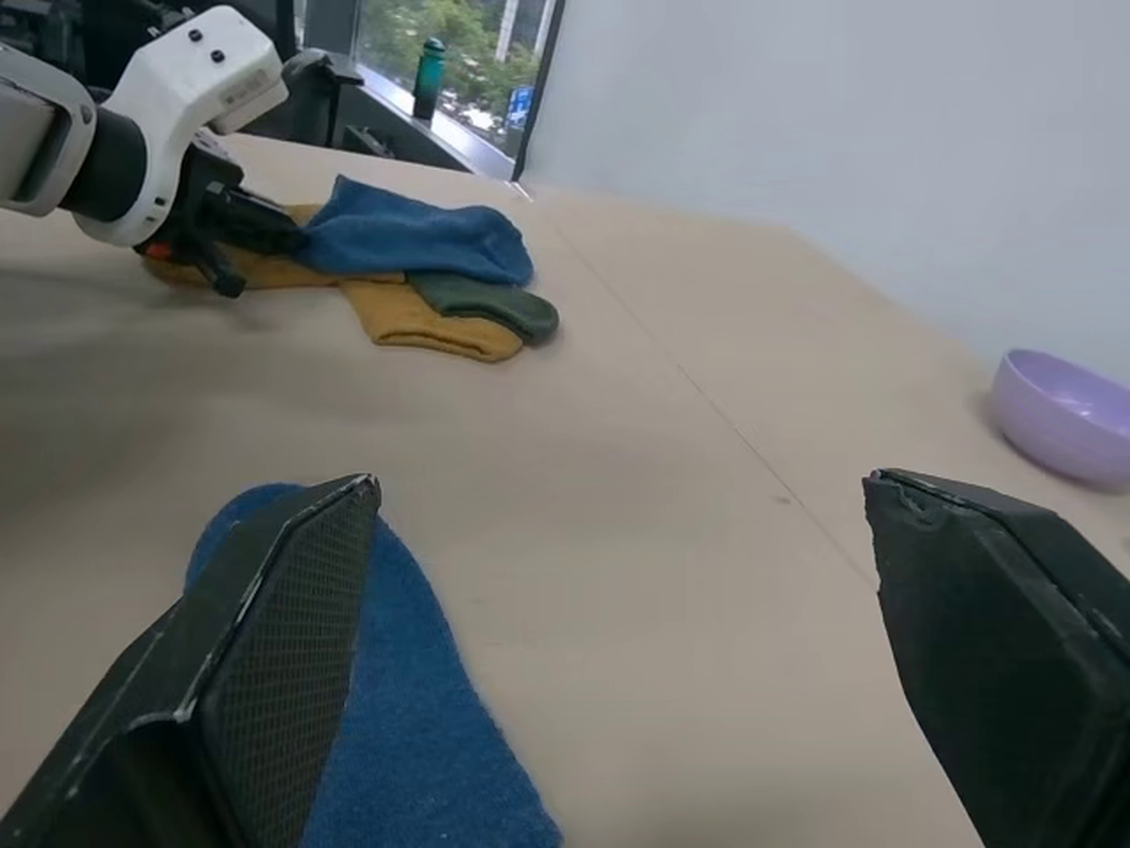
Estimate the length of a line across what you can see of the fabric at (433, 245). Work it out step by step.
Actual size ≈ 15.3 cm
Edge pixels: (310, 219), (531, 266)
Size in pixels = √((531 − 310)² + (266 − 219)²) = 226 px
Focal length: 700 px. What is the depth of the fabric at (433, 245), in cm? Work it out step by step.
Depth = focal length × actual size / size in pixels = 700 × 15.3 / 226 = 47.4 cm
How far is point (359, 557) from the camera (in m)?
0.092
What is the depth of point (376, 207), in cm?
46.9
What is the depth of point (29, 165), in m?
0.266
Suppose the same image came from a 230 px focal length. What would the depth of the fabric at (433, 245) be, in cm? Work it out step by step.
Depth = focal length × actual size / size in pixels = 230 × 15.3 / 226 = 15.6 cm
